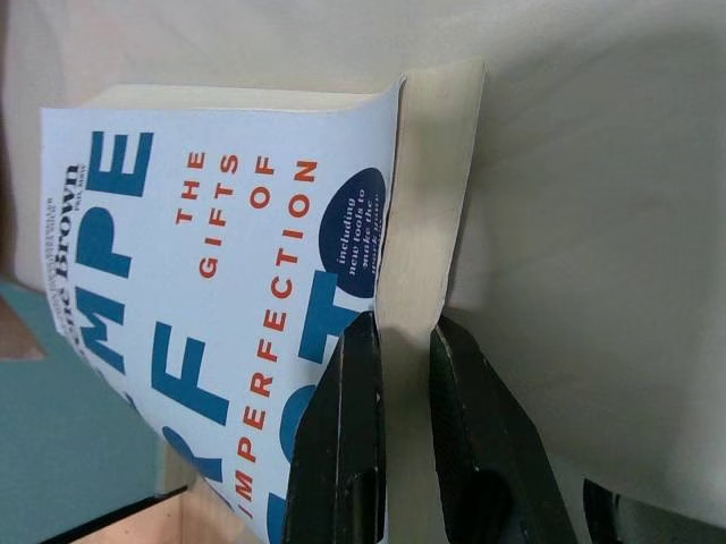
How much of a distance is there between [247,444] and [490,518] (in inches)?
2.84

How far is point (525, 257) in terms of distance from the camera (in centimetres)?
9.6

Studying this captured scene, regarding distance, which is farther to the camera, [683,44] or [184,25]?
[184,25]

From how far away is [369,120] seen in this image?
99 mm

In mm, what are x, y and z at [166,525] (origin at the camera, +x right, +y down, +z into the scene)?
(-405, 529, 937)

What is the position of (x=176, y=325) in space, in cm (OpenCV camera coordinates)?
(-5.5, 1.7, 13.4)

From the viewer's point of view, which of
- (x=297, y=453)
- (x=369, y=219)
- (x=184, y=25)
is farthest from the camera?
(x=184, y=25)

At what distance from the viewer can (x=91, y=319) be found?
0.163 metres

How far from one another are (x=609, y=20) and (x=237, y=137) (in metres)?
0.087

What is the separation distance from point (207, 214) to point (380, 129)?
5.6cm

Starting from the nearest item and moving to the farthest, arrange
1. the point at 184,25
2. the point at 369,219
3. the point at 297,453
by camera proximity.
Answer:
the point at 297,453
the point at 369,219
the point at 184,25

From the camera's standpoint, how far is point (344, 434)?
69 millimetres

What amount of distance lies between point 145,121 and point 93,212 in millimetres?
40

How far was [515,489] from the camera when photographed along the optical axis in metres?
0.063

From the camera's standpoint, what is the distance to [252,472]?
119 mm

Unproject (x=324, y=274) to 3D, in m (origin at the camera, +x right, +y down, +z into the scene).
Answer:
(-0.009, 0.002, 0.107)

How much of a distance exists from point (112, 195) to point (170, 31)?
0.209 feet

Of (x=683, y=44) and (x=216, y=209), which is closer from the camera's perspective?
(x=683, y=44)

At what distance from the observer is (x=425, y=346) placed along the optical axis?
0.092m

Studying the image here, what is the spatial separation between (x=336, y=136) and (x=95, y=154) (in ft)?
0.333

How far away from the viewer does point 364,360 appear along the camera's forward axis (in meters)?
0.081

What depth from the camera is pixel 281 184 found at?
0.113 m
